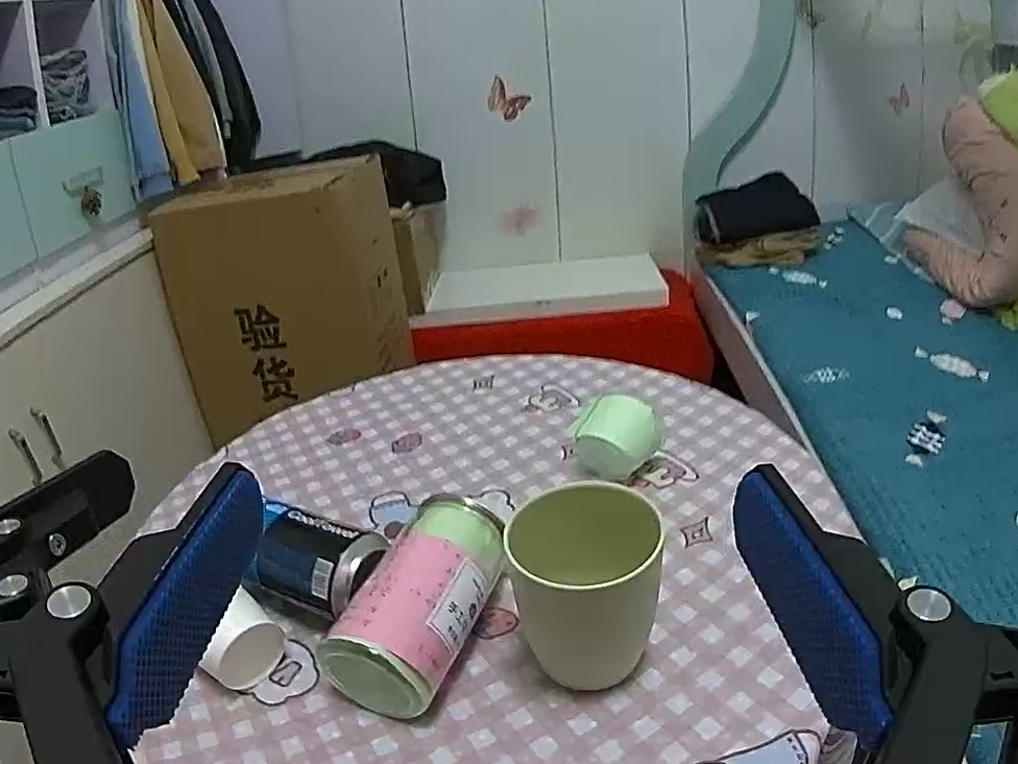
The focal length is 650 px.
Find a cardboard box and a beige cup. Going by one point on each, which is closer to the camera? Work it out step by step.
Cardboard box: at (416, 228), depth: about 168.7 cm
Beige cup: at (584, 548), depth: about 33.8 cm
Compare the depths: 33.8 < 168.7
Closer to the camera: beige cup
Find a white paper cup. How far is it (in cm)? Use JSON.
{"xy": [247, 642], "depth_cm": 31.9}
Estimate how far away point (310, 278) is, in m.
1.227
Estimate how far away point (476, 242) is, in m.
1.941
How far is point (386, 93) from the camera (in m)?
1.795
